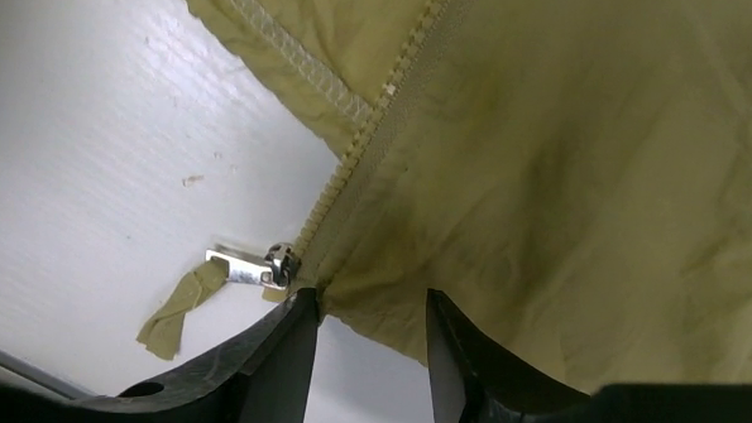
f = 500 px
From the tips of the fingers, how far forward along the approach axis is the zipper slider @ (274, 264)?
0.8 centimetres
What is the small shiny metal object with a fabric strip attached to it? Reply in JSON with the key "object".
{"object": "zipper pull"}
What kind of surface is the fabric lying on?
A smooth white surface.
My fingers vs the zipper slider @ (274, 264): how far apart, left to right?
left by 2.9 centimetres
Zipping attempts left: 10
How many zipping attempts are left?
10 attempts.
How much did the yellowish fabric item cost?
Can't tell from the photo.
